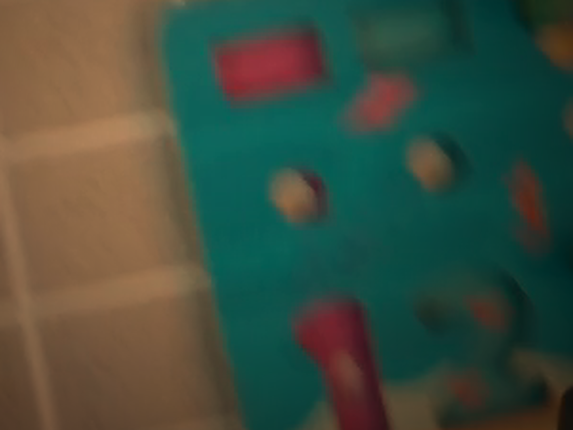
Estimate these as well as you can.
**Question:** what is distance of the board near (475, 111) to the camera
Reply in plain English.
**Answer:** The camera is 10.7 in from the board near (475, 111).

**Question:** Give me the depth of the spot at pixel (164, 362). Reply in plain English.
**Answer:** The depth is 11.0 in.

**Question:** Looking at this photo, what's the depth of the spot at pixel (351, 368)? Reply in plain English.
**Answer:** Looks like 10.7 in.

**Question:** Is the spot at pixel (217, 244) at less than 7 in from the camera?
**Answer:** No.

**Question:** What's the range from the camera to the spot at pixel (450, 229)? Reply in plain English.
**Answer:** The camera is 10.7 in from the spot at pixel (450, 229).

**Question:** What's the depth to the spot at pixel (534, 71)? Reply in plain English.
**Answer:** I'd estimate 10.7 in.

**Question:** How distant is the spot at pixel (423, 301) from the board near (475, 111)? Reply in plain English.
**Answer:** 1.8 in

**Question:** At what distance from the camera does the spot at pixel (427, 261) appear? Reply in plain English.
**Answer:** About 10.7 in from the camera.

